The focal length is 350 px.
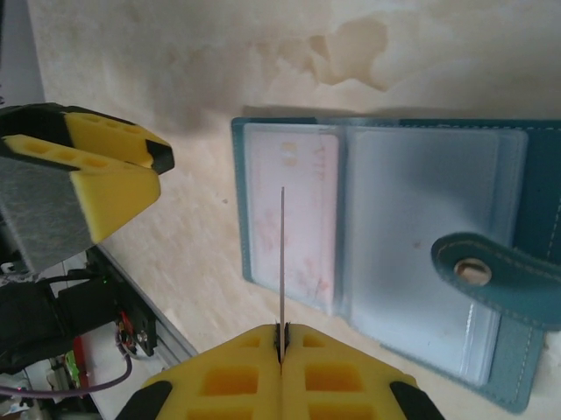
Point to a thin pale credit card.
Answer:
[282,254]

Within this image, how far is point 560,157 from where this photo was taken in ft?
0.329

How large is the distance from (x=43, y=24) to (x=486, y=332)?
552mm

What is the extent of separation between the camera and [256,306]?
0.800 feet

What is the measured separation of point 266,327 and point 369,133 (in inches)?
3.51

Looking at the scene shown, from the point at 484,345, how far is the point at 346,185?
81mm

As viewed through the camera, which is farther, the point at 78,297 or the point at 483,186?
the point at 78,297

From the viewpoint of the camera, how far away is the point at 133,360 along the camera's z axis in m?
0.505

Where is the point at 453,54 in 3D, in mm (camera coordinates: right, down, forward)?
(60, -55, 119)

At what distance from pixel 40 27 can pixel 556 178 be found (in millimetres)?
561

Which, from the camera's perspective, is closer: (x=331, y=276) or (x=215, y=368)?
(x=215, y=368)

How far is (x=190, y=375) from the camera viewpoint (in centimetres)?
6.5

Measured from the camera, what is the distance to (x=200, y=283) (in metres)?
0.297

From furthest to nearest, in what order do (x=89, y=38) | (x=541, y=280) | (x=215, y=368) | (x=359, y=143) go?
(x=89, y=38) → (x=359, y=143) → (x=541, y=280) → (x=215, y=368)

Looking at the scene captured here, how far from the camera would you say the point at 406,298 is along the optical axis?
5.68 inches

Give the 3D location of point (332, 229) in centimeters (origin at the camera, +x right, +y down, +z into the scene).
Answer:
(2.4, 0.7, 16.2)

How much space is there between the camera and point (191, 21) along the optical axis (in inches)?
8.52

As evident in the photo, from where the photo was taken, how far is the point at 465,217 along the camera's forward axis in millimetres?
119
